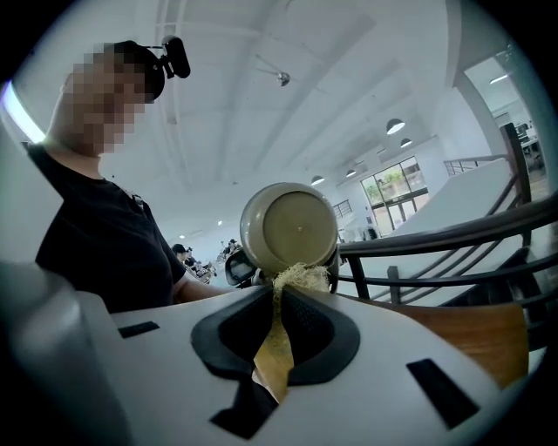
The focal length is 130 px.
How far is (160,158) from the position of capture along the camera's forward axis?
2.146m

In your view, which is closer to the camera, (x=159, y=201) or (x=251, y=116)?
(x=251, y=116)

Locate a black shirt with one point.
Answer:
[105, 234]

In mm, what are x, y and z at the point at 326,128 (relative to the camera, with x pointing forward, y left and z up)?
(3596, -1606, 3051)

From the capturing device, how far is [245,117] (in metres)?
2.420

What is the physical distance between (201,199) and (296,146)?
12.892ft

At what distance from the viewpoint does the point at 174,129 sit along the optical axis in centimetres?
163.9

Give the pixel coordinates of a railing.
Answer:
(452, 240)

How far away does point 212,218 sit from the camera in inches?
184.95

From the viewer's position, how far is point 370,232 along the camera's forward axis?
6876mm

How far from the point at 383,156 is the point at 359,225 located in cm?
395.6

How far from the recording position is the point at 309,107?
8.781ft

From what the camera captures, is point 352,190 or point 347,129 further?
point 352,190

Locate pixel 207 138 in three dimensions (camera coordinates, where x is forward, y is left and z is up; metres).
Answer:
(2.527, 1.594, 1.921)

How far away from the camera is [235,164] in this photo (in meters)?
4.037

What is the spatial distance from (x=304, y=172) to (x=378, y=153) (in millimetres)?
3688

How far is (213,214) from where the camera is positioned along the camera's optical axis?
4.703 metres

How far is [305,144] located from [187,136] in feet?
12.123

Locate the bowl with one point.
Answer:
[290,229]

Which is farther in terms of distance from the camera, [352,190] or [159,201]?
[352,190]
